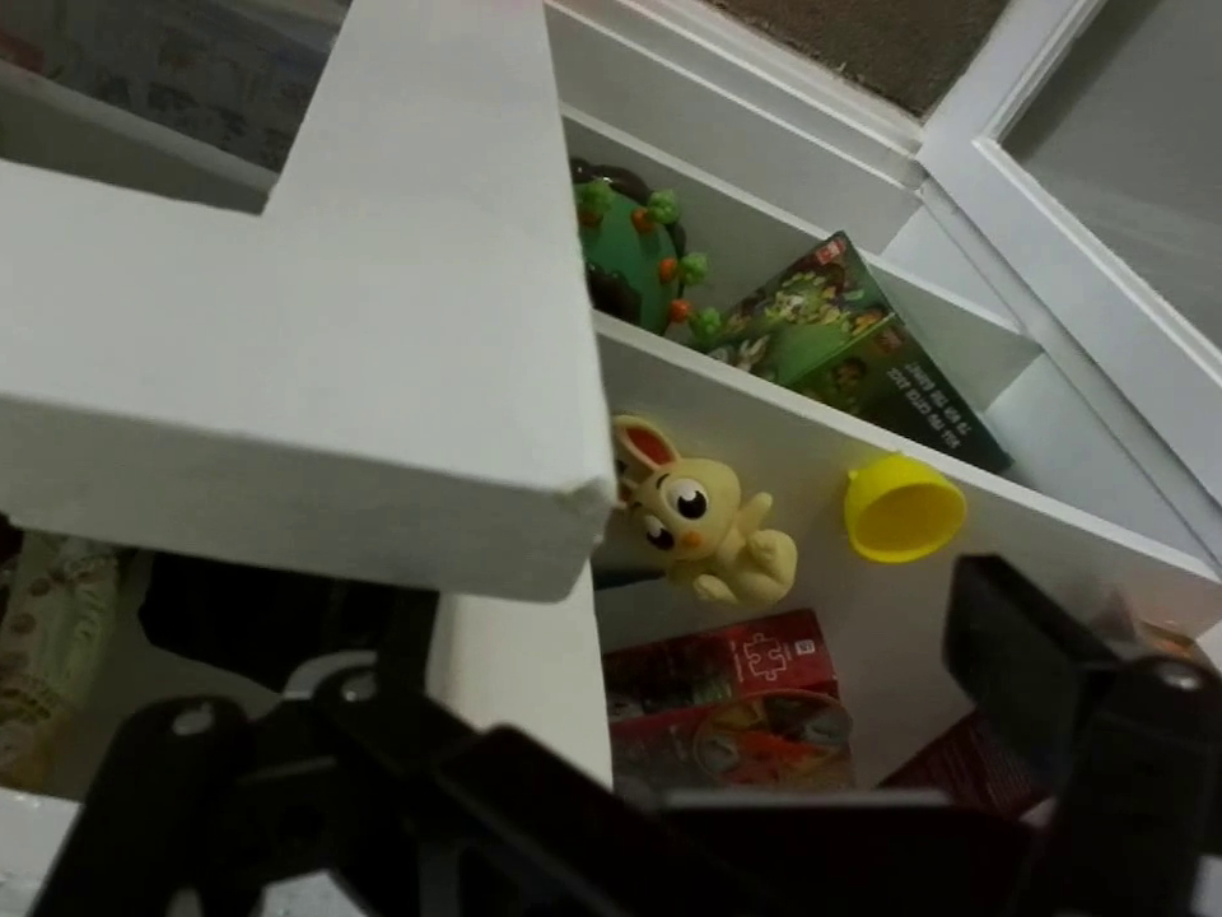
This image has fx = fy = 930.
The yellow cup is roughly 6.5 cm across.
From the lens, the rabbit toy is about 46.6 cm away.
